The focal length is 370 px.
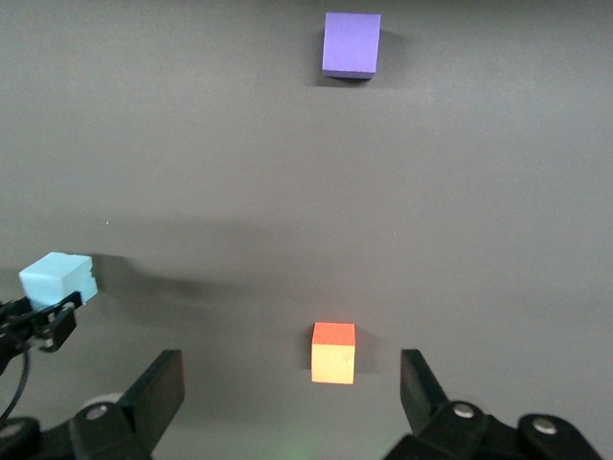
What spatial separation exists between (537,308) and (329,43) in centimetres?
46.0

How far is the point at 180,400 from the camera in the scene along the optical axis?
0.149 metres

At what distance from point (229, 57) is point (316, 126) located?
14.4cm

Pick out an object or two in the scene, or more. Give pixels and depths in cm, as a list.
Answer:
- purple block (351, 44): 41.0 cm
- blue block (57, 278): 49.4 cm
- orange block (333, 352): 51.7 cm

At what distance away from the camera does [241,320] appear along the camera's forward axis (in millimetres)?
584

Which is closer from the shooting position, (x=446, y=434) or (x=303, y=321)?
(x=446, y=434)

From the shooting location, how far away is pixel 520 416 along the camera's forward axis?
1.901ft

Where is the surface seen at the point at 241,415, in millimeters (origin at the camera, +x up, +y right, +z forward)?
(-315, -115, 631)

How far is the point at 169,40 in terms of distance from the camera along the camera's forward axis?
1.591 feet

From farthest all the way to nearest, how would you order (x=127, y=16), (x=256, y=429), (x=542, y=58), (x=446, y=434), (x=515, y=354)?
(x=256, y=429) → (x=515, y=354) → (x=127, y=16) → (x=542, y=58) → (x=446, y=434)

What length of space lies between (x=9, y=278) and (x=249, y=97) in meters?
0.501

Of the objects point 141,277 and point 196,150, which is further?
point 141,277

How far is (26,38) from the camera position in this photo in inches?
19.74

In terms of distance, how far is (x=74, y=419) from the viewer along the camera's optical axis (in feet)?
0.349

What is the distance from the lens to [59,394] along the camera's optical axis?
2.158 ft

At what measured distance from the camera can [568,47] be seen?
0.444 m

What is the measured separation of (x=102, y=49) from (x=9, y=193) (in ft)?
0.887

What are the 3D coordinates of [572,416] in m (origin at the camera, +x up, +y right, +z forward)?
(-0.288, 0.409, 0.571)
